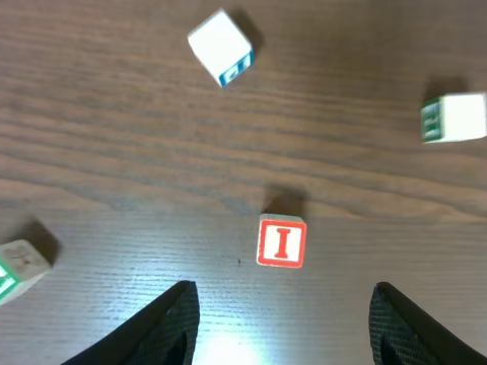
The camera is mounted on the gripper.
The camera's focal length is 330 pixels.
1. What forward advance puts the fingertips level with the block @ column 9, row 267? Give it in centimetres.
8.8
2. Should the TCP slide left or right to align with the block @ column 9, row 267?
left
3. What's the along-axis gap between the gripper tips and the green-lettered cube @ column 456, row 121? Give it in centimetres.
14.4
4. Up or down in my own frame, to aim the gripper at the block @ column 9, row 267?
down
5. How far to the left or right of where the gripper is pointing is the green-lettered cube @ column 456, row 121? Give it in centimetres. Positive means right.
11.6
